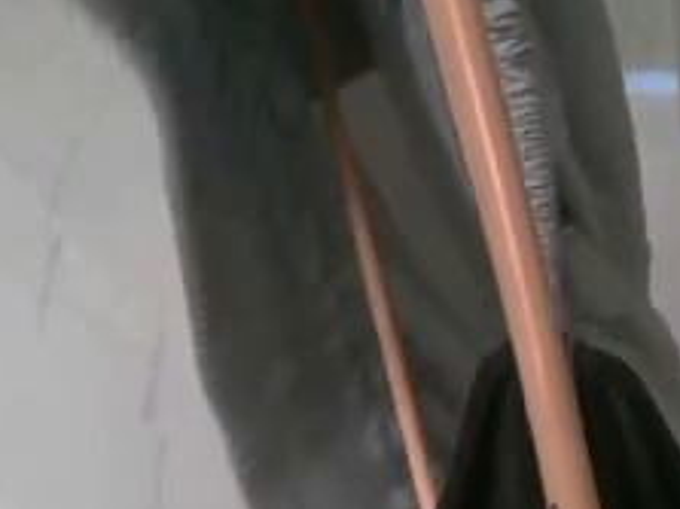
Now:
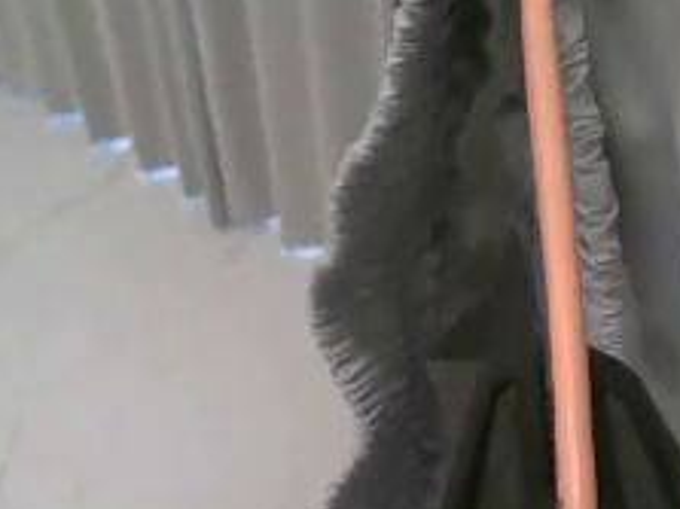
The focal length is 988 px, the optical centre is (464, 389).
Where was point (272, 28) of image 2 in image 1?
out of view
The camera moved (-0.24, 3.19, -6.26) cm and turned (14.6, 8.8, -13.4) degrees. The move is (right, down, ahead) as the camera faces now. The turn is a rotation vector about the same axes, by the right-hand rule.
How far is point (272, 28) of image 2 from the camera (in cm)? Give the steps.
In image 1: out of view, so can't triangulate
Depth ≈ 173.6 cm
